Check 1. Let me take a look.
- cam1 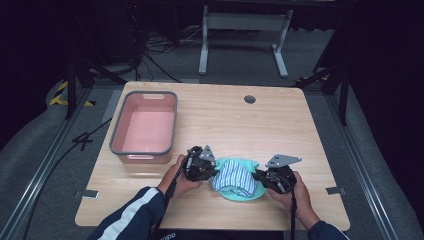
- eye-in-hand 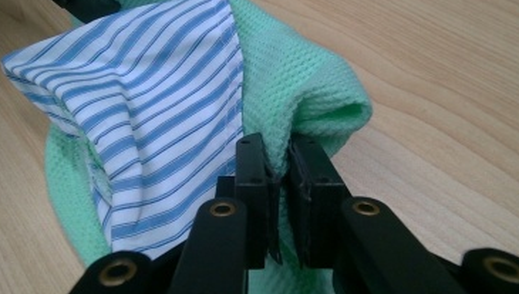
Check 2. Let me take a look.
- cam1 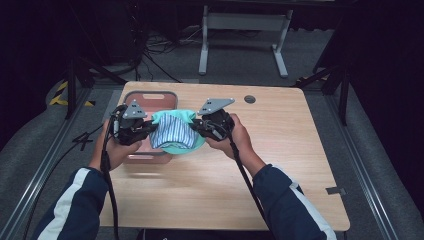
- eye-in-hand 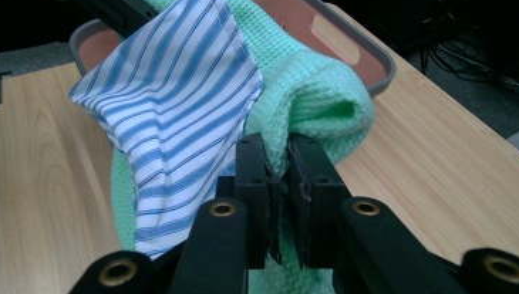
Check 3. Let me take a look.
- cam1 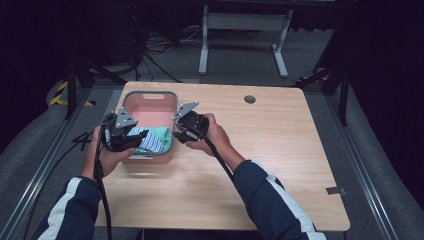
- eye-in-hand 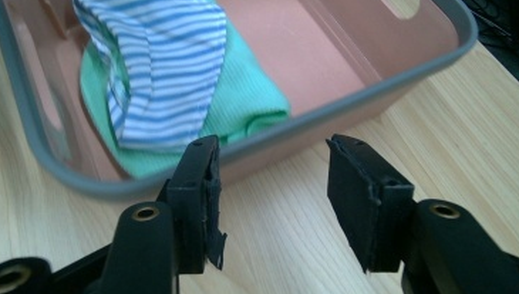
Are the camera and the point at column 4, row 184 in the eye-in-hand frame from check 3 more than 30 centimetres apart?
no
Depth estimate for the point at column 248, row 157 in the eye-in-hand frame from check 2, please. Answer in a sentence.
The depth is 9.2 centimetres.
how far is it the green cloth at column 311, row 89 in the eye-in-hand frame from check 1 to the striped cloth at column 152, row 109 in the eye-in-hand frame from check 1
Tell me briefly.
Approximately 6.9 centimetres.
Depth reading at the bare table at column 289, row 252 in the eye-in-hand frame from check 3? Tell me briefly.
Close to 20.8 centimetres.
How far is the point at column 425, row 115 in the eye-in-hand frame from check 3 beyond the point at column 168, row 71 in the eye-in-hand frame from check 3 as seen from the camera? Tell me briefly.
Looks like 6.9 centimetres.
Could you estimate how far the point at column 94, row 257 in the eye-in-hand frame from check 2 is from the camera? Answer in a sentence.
I'd say 24.8 centimetres.
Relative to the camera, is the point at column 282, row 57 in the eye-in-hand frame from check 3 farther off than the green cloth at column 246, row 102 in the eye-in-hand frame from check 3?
yes
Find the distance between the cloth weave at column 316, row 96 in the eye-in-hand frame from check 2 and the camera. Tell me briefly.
Roughly 10.5 centimetres from the viewpoint.
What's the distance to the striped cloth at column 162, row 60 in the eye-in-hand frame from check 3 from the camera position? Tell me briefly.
21.8 centimetres.
